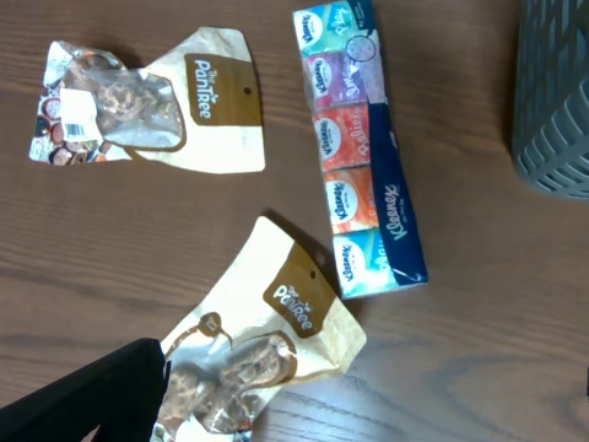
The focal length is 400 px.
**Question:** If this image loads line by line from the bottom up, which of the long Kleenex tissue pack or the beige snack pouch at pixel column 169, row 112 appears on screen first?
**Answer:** the long Kleenex tissue pack

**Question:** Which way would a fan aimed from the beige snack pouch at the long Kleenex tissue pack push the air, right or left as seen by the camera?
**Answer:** right

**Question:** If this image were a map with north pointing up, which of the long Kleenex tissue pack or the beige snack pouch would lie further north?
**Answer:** the beige snack pouch

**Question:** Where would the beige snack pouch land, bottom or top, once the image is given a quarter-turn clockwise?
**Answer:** top

